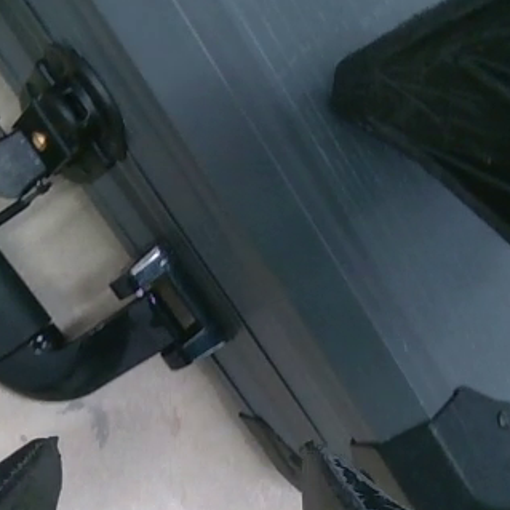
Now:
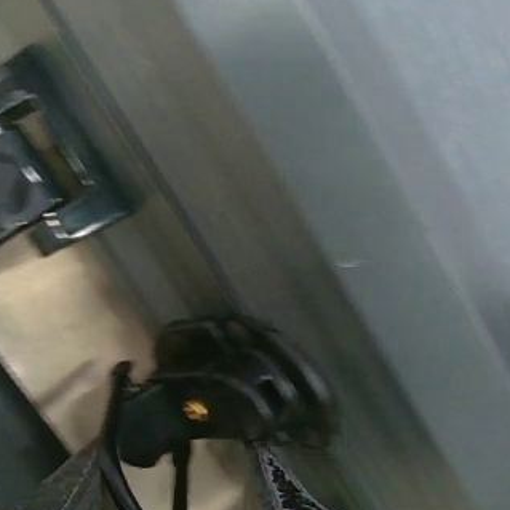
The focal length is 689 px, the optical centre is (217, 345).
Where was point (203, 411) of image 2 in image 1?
[43, 140]
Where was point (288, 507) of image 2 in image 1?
on the gripper
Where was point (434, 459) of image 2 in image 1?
[169, 130]
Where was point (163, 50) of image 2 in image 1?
out of view
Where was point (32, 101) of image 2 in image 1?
out of view
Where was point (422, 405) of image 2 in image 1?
[150, 80]
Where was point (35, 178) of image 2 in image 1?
out of view
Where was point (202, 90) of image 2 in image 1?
out of view
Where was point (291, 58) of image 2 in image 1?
out of view
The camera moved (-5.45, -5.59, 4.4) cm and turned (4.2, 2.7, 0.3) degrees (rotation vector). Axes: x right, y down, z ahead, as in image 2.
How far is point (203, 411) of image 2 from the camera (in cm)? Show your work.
In image 1: (43, 140)
Lens distortion: small
Corrected for the turn = (43, 140) rotated by (-4.2, -2.7, -0.3) degrees = (11, 193)
Disparity in y = 193 - 411 = -218 px
Pixels from centre = 193 - 345 = -152 px
Depth = (focal length × move down - pixels from centre × move ahead) / disparity = (689 × (-5.59) - (-152) × 4.4) / (-218) = (-3851.51 - (-668.8)) / (-218) = -3182.71 / (-218) = 14.6 cm
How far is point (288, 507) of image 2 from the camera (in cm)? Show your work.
In image 1: it moves with the camera, so can't triangulate
Estimated depth ≈ 10.5 cm
